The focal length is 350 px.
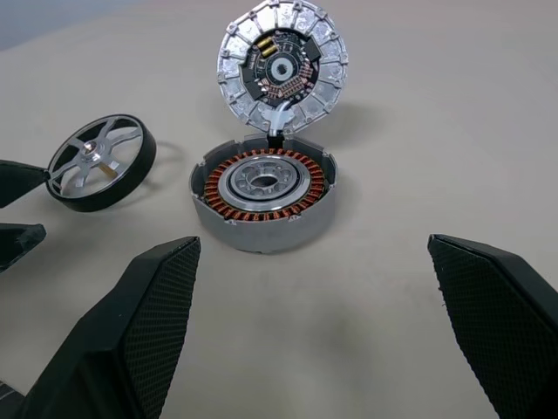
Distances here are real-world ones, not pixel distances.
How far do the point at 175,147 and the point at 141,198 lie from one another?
0.062 meters

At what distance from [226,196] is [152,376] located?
14.3cm

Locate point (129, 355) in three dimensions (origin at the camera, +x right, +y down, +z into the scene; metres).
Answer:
(-0.025, 0.025, 0.059)

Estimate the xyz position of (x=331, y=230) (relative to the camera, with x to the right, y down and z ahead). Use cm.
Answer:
(3.6, 1.3, 21.8)

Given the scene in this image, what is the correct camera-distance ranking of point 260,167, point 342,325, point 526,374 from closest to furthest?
point 526,374, point 342,325, point 260,167

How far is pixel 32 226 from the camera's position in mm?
189

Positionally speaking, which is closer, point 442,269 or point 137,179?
point 442,269

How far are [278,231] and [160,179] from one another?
0.395 feet

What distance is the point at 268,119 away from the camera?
240 mm

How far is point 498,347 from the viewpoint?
2.81 inches

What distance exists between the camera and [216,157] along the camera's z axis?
0.233 meters

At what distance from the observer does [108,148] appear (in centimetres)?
23.9

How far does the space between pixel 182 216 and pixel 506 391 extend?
0.201 m

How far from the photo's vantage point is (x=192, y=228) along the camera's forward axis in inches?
8.83

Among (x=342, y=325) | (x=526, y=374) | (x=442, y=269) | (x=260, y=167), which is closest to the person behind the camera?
(x=526, y=374)

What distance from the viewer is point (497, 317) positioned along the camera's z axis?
72 mm

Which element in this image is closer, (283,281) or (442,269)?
(442,269)

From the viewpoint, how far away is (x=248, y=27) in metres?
0.231

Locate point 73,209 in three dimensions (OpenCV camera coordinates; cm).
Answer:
(-13.8, 0.0, 23.2)

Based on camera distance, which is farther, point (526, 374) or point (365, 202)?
point (365, 202)

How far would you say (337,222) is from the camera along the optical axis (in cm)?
22.4

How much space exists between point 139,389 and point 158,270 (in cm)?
2.3

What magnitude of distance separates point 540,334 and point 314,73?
21.2 centimetres
